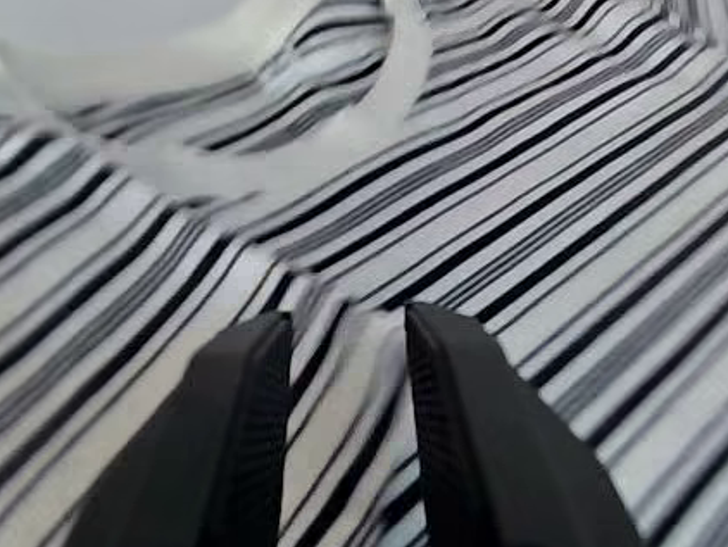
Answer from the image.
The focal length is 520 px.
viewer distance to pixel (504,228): 178 millimeters
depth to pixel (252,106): 198 millimeters
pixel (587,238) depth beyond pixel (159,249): 51 millimeters
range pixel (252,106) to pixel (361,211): 66 millimeters
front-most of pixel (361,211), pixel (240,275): pixel (240,275)
